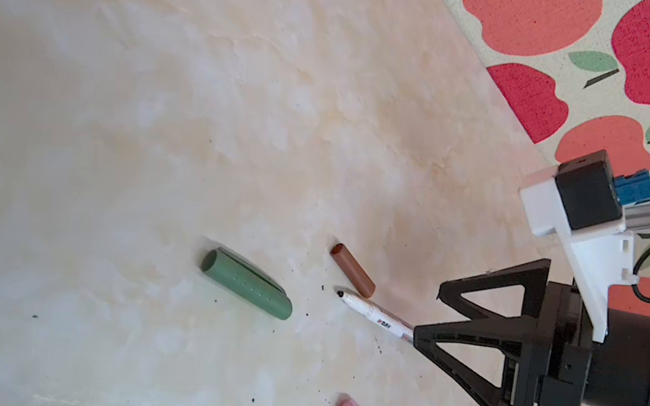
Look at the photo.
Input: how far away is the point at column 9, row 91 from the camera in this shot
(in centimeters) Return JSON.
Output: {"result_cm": 18.8}
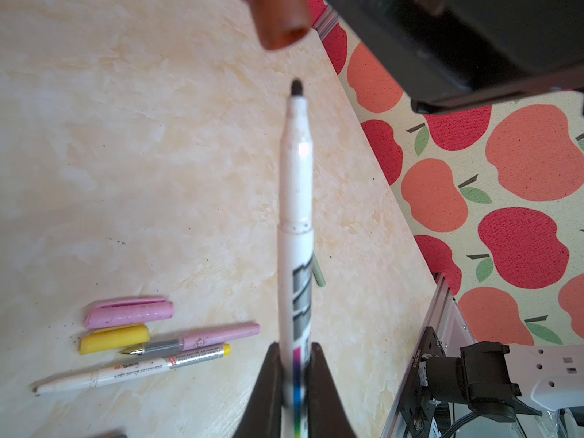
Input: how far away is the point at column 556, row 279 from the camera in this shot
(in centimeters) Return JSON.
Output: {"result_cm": 53.6}
